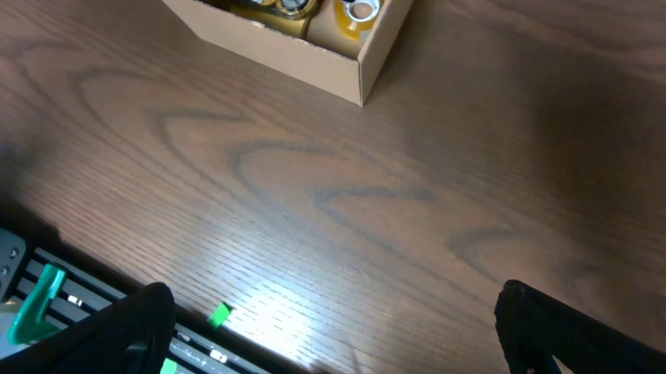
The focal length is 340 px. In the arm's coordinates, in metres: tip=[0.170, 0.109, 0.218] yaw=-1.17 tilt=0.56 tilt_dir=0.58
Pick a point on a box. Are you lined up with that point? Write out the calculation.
Box: pixel (343, 74)
Where the gripper would land: (356, 251)
Gap right in the picture ≈ -0.007 m
Gap up in the picture ≈ 0.144 m
Picture right, in the arm's axes = (cos(yaw), sin(yaw)) = (cos(-1.17), sin(-1.17)) = (0.390, -0.921)
Picture up, in the arm's axes = (-sin(yaw), cos(yaw)) = (0.921, 0.390)
Move = gap right × picture right + gap up × picture up = -0.007 × (0.390, -0.921) + 0.144 × (0.921, 0.390) = (0.130, 0.063) m
New position = tip + move = (0.170, 0.109) + (0.130, 0.063) = (0.300, 0.172) m
Distance to move = √(0.130² + 0.063²) = 0.144 m
Lined up (within 0.02 m)? 0.144 ≥ 0.02, so no
